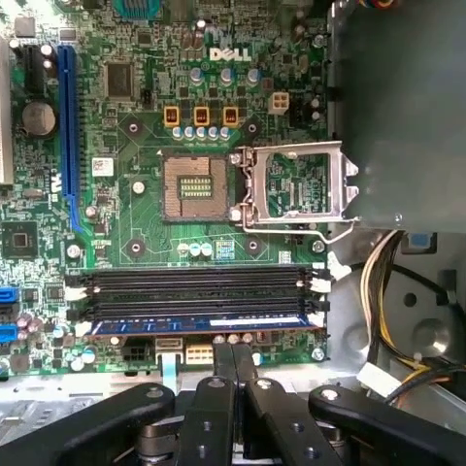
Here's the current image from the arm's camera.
Looking at the picture, what's the actual width of the open processor socket, in mm? Leave out the unit.

39

Q: distance between the open processor socket @ (193, 184) and the ram @ (204, 322), in mm? Leave out the unit.

86

